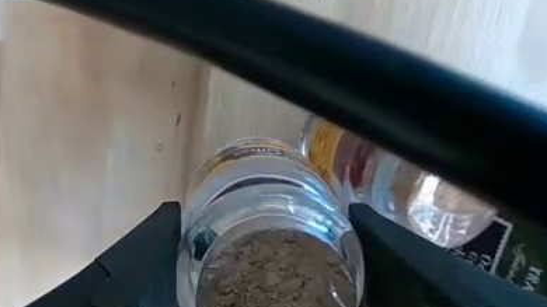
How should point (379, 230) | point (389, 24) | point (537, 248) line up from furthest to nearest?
point (389, 24), point (537, 248), point (379, 230)

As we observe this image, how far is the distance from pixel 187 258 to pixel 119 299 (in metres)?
0.026

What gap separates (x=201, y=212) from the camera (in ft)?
0.308

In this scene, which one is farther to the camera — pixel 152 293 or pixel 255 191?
pixel 255 191

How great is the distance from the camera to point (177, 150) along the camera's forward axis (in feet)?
0.660

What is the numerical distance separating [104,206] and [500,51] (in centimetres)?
17.8

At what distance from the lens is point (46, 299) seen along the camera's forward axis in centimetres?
6.1

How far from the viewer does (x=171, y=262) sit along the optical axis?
0.083m

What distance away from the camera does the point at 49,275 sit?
7.68 inches

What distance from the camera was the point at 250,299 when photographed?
0.084 meters

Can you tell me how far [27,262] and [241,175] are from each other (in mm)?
142

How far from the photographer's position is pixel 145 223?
0.090 meters

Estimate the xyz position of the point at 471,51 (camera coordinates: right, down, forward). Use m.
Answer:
(0.077, -0.040, 0.186)

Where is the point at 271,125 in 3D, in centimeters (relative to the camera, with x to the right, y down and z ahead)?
(-0.1, -1.0, 16.5)

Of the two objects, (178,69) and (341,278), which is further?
(178,69)

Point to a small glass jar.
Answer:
[275, 272]

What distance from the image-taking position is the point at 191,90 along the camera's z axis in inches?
7.72

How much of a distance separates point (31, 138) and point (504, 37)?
0.643ft
